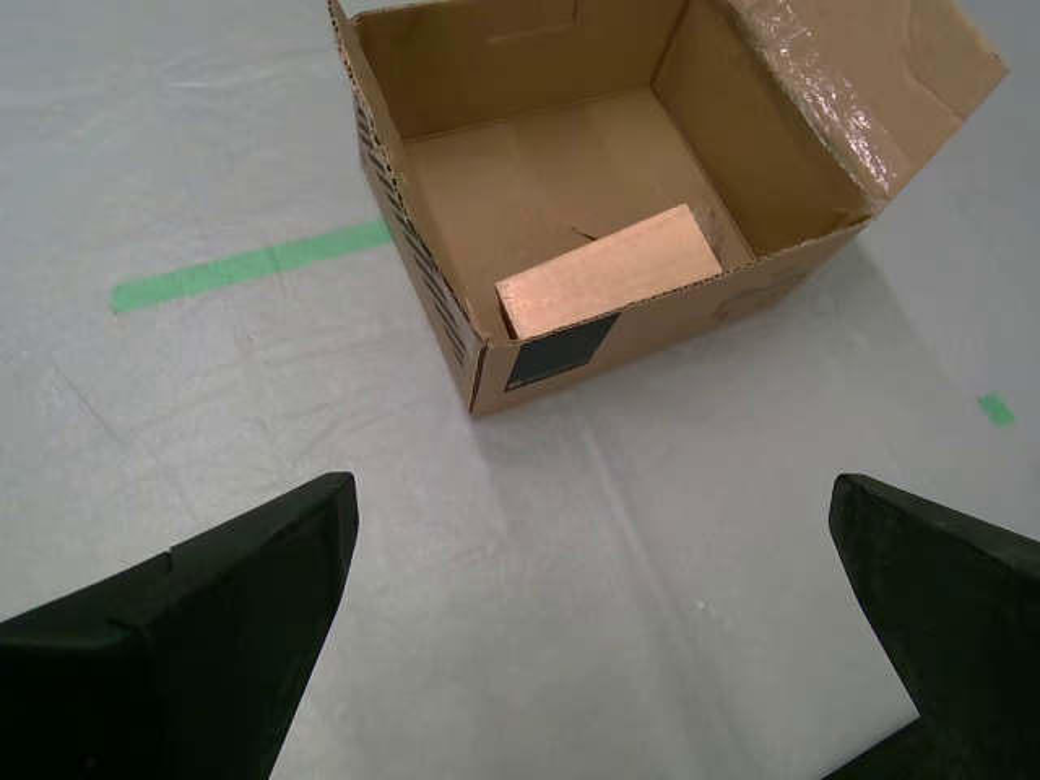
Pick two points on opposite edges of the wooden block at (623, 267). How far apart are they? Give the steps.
Real size ~ 12.2 cm
Edge pixels: (506, 311), (704, 238)
Apparent size = sqrt((704 - 506)**2 + (311 - 238)**2) = 211 px
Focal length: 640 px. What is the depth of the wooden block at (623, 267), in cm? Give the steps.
Depth = focal length * real size / apparent size = 640 * 12.2 / 211 = 37.0 cm
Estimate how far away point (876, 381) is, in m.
0.431
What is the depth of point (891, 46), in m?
0.329
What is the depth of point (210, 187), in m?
0.405
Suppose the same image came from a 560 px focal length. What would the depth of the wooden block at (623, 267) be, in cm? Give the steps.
Depth = focal length * real size / apparent size = 560 * 12.2 / 211 = 32.4 cm
